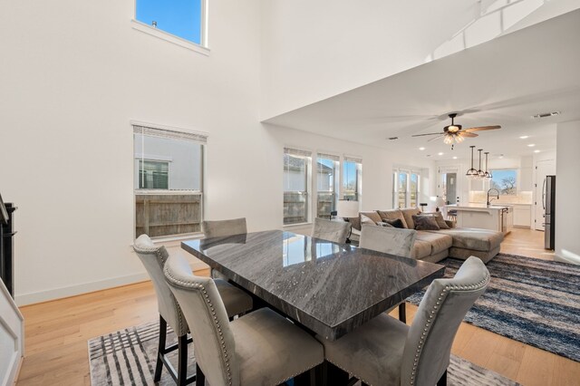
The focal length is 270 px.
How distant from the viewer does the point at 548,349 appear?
215cm

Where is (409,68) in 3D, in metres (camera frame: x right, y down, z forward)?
(1.25, -1.31, 2.79)

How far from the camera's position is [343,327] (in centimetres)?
94

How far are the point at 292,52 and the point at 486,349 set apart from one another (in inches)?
169

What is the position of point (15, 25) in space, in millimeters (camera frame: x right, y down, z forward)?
(-2921, -1781, 2836)

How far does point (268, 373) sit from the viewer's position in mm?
1090

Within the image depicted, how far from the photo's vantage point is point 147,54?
12.0ft

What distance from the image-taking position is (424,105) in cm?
390

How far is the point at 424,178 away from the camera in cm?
1004

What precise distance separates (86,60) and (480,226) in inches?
339

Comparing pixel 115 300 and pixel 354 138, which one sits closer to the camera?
pixel 115 300

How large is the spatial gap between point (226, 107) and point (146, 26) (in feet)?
4.81

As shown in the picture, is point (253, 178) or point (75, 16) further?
point (253, 178)

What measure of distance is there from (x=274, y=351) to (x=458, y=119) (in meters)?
5.08

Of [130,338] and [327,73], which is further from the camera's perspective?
[327,73]

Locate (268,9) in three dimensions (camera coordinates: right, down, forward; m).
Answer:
(-0.38, -3.23, 4.69)

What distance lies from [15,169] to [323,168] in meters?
5.03

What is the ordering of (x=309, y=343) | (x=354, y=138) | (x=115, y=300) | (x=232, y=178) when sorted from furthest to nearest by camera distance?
(x=354, y=138)
(x=232, y=178)
(x=115, y=300)
(x=309, y=343)

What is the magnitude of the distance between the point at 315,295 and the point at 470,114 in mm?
4606

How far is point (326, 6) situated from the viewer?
3600 mm

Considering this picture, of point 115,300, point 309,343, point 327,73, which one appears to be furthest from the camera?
point 327,73

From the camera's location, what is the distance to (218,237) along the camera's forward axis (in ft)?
8.27

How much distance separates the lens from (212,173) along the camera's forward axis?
425 cm
